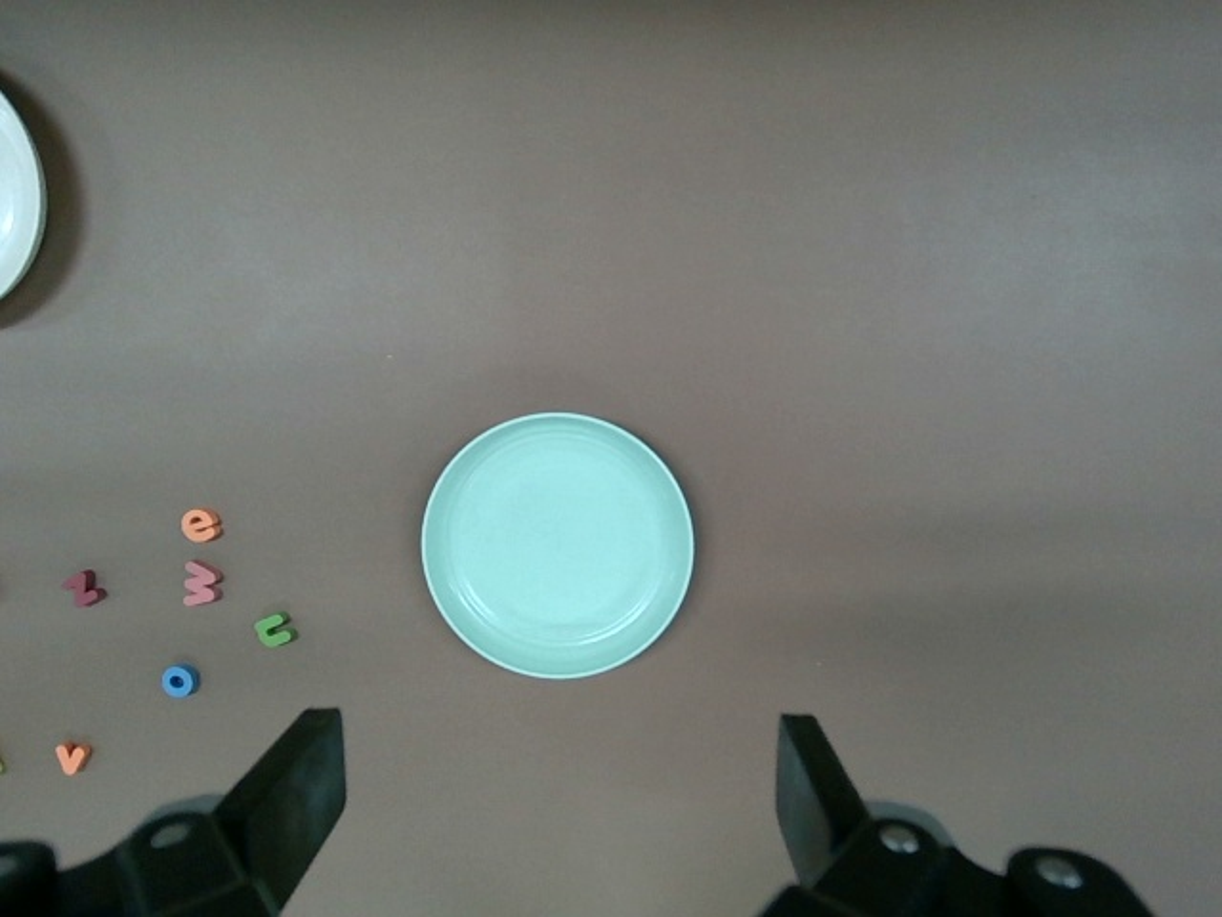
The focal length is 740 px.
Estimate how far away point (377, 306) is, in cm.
54.6
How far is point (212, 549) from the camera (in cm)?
57.3
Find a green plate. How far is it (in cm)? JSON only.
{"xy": [556, 545], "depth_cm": 55.7}
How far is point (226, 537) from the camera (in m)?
0.572
